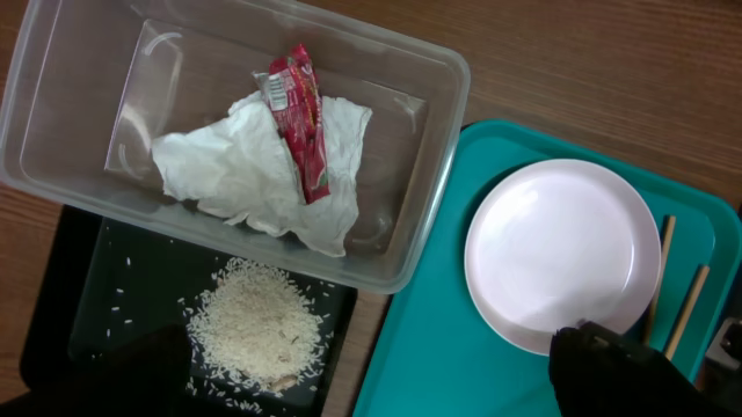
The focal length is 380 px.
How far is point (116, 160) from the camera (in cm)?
36.4
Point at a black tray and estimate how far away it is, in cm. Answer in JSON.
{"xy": [70, 266], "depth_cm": 35.2}
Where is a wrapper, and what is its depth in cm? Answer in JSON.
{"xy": [299, 116], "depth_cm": 34.2}
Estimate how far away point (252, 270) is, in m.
0.367
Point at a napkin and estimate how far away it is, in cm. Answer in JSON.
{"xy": [242, 174], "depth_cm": 34.8}
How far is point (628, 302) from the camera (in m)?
0.369
